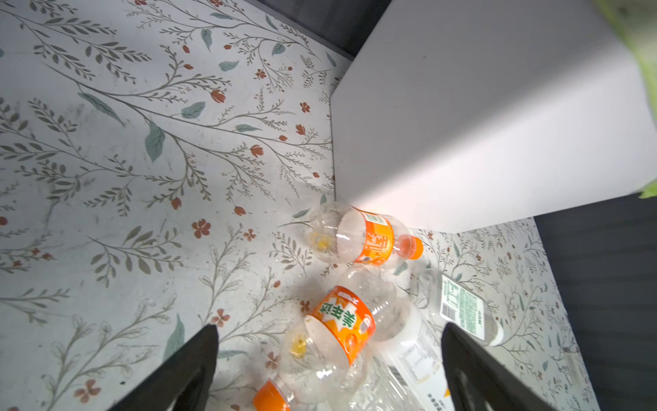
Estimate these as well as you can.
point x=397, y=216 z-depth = 30.9 cm
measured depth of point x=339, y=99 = 34.0 cm
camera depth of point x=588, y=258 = 58.6 cm
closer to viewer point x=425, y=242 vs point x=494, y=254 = point x=425, y=242
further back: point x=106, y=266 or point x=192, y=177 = point x=192, y=177
